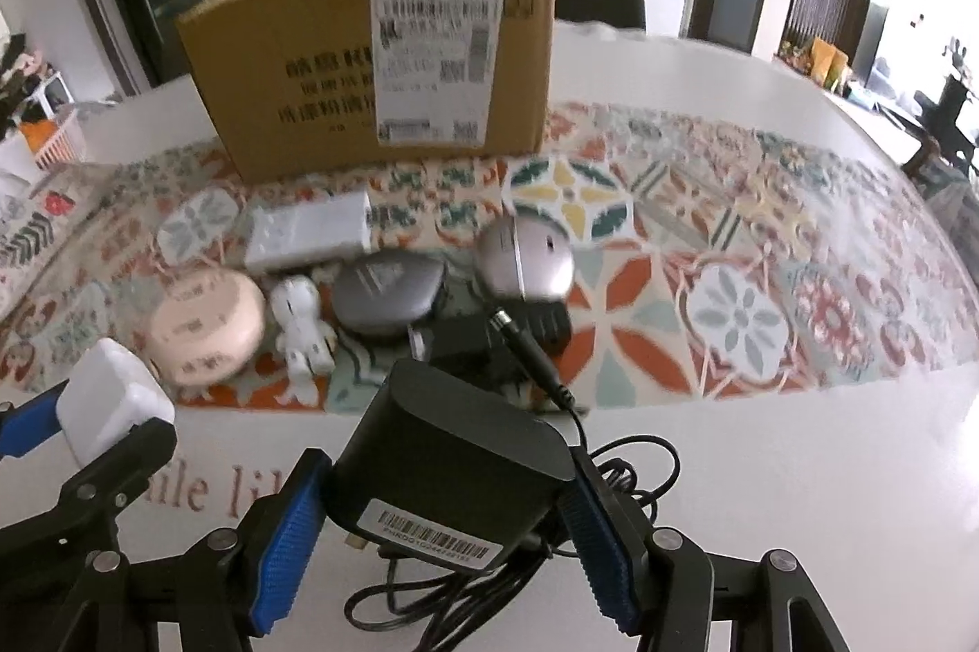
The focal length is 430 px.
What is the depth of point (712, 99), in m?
0.35
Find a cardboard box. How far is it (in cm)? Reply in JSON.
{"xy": [389, 51], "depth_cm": 21.3}
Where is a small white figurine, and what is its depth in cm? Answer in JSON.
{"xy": [308, 341], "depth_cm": 19.7}
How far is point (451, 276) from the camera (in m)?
0.23
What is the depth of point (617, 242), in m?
0.24
